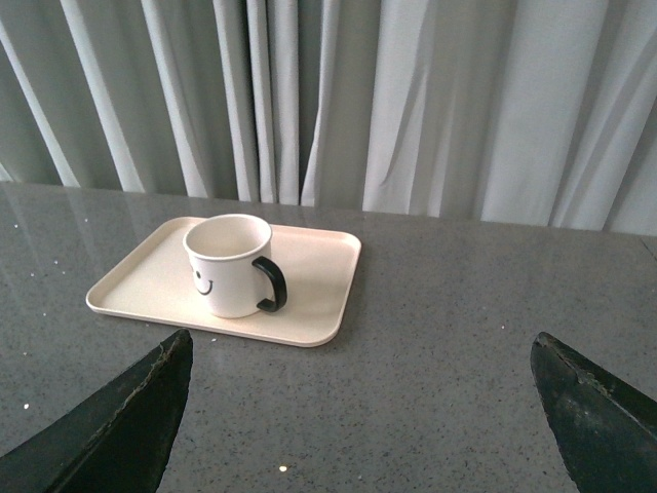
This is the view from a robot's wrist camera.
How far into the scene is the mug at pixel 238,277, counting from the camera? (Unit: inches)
The camera is 16.4 inches from the mug at pixel 238,277.
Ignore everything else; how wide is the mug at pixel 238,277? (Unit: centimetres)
Close to 8.4 centimetres.
